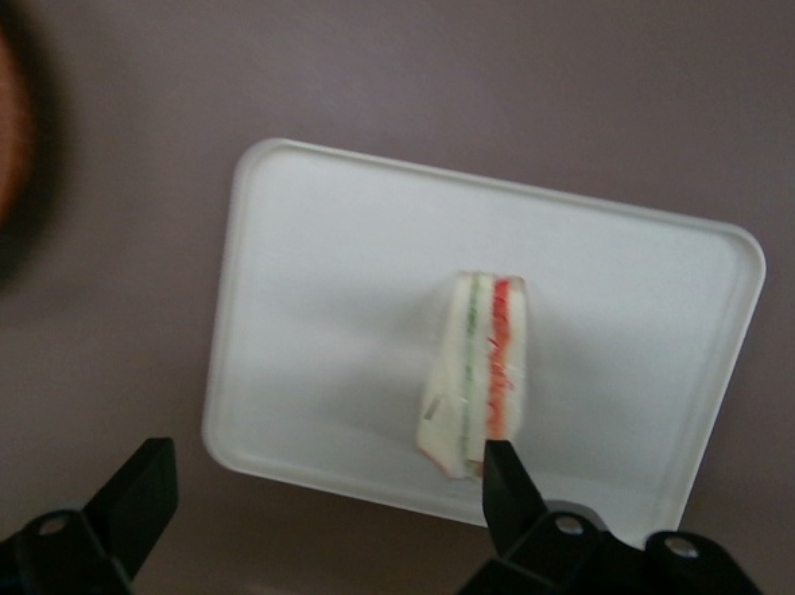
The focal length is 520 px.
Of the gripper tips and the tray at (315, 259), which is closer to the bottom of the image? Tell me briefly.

The gripper tips are closer to the bottom edge than the tray at (315, 259).

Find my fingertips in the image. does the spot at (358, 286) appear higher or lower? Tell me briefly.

The spot at (358, 286) is higher in the image.

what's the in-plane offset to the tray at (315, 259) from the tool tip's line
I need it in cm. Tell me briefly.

2.9 cm left and 2.9 cm up to line up with the tray at (315, 259).

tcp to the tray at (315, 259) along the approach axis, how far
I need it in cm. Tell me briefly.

Roughly 23.7 cm ahead of the tips.

